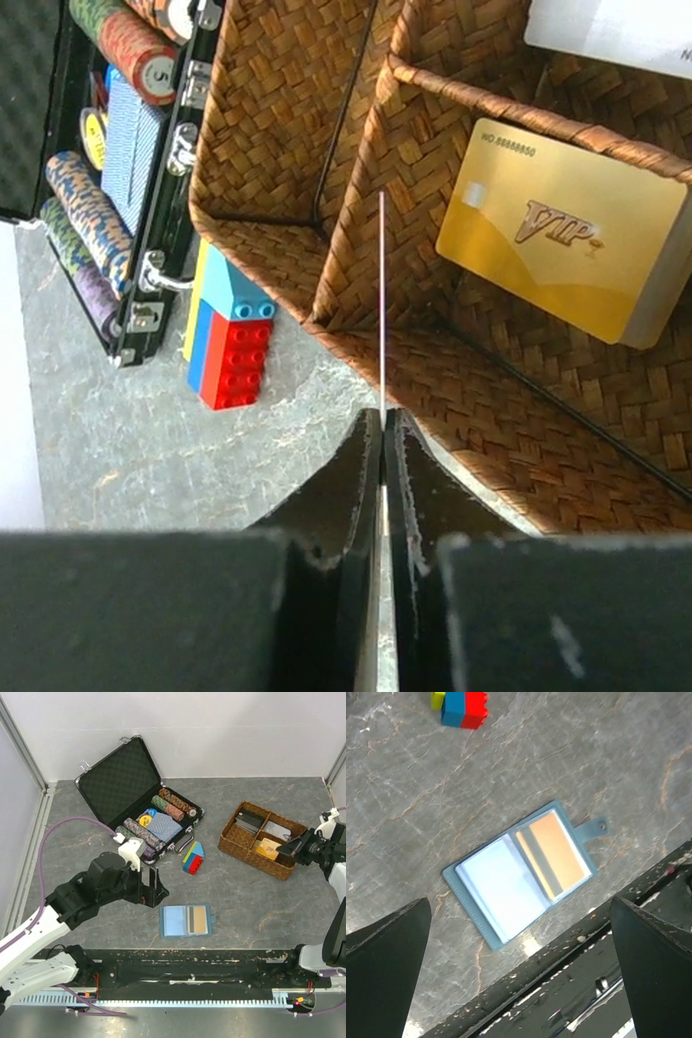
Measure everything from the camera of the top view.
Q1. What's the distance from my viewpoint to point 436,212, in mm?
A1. 244 mm

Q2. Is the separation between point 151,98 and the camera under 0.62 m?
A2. yes

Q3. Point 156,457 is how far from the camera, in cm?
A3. 56 cm

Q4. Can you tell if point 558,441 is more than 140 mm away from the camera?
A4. yes

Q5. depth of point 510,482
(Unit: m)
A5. 0.18 m

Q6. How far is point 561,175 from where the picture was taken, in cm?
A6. 21 cm

